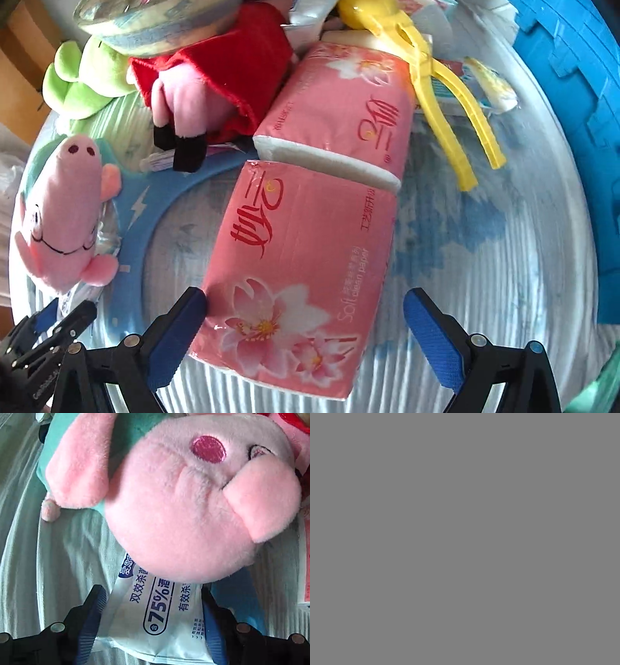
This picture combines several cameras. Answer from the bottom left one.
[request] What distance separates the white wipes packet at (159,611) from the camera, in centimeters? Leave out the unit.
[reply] 10.5
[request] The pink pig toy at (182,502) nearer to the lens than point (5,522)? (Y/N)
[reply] Y
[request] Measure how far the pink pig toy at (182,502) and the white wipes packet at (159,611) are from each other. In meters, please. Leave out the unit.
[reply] 0.065
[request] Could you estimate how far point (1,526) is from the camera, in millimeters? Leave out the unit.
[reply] 134
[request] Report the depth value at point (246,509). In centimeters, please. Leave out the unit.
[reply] 6.7
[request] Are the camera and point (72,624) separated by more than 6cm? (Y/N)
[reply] Y
